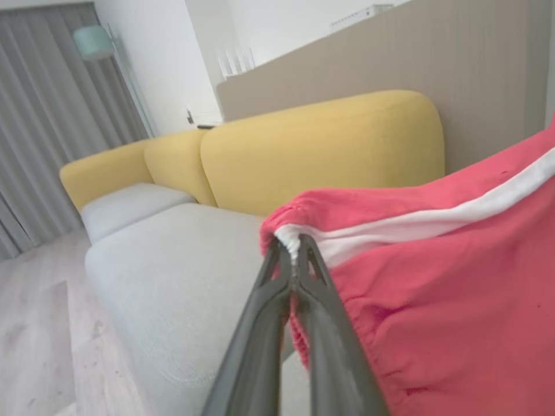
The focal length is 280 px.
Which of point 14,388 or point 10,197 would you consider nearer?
point 14,388

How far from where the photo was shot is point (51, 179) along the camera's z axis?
2834 millimetres

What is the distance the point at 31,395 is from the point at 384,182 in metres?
1.406

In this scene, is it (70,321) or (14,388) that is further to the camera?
(70,321)

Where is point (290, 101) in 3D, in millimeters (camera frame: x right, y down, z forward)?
(61, -472, 1270)

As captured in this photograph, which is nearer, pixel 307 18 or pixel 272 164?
pixel 272 164

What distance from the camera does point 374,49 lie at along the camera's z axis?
0.877 meters

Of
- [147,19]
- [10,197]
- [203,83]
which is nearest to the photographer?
[203,83]

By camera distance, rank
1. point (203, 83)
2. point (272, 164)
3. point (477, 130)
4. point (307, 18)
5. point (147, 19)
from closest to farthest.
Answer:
point (477, 130)
point (272, 164)
point (307, 18)
point (203, 83)
point (147, 19)

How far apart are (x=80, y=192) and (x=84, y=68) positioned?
1.386 metres

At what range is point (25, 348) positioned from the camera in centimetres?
126.5

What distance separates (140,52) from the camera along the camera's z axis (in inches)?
94.32

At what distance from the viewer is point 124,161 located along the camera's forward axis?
241.8 cm

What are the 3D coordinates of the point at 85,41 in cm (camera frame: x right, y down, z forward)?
(-159.7, -139.0, 243.2)

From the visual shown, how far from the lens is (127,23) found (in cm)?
235.6

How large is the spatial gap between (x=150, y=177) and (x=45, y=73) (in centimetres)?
147.2

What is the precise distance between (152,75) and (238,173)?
170.1cm

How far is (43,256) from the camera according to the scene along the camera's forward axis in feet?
7.994

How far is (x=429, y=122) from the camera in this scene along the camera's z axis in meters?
0.741

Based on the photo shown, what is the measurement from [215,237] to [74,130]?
2799 mm

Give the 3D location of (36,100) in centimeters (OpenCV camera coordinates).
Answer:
(-222.7, -100.0, 268.7)

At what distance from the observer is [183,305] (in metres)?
0.645

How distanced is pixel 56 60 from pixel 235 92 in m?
2.300
